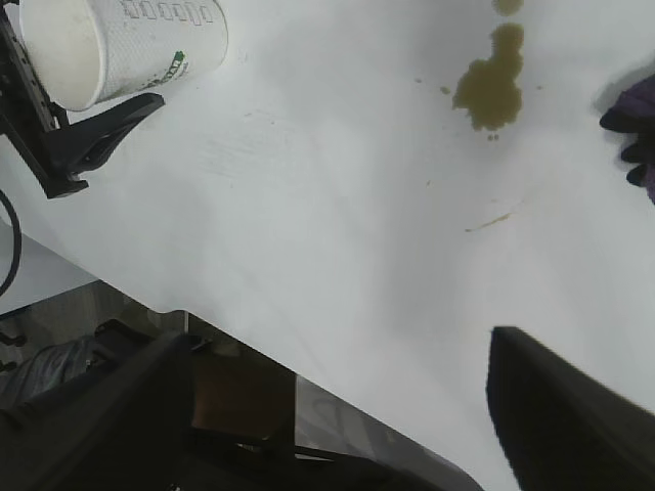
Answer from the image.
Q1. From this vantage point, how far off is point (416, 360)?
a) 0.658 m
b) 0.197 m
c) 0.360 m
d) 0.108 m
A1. c

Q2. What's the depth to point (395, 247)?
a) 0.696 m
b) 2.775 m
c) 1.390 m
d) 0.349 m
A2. d

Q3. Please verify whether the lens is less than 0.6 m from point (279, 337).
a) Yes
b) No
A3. a

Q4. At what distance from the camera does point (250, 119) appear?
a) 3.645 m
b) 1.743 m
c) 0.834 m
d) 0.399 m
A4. d

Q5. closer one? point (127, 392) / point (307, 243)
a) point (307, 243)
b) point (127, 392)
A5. b

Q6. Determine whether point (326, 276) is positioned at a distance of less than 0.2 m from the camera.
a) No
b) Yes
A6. a

